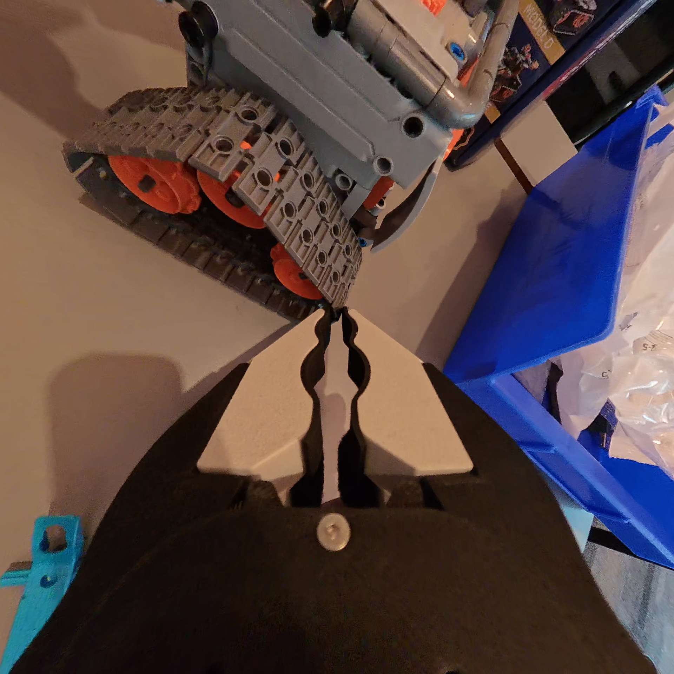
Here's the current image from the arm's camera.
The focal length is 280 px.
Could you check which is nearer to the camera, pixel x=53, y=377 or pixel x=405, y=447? Pixel x=405, y=447.
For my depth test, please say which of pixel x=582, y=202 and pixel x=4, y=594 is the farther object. Pixel x=582, y=202.
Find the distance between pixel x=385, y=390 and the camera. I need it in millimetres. 84 millimeters.
